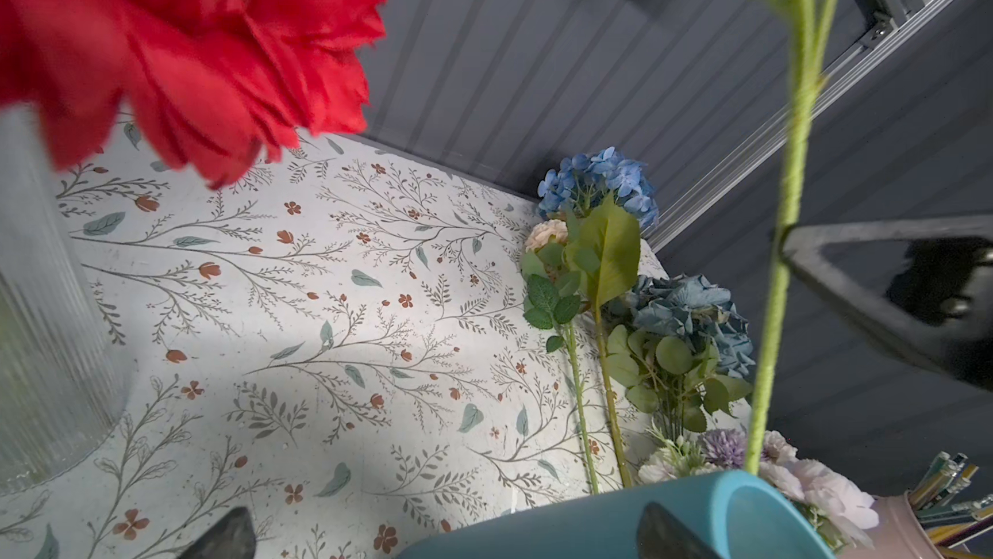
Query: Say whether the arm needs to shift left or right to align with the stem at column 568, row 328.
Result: Right, as far as I can tell.
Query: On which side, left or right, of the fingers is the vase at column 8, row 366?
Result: The vase at column 8, row 366? left.
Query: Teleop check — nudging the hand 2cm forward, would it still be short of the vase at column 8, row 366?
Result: Yes.
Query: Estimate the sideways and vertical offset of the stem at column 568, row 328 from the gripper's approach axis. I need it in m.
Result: You'd move 0.159m right and 0.151m down.
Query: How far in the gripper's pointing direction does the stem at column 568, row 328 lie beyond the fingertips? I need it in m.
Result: 0.356m along the approach axis.
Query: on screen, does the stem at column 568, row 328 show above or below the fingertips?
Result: In the photo, the stem at column 568, row 328 is above the fingertips.
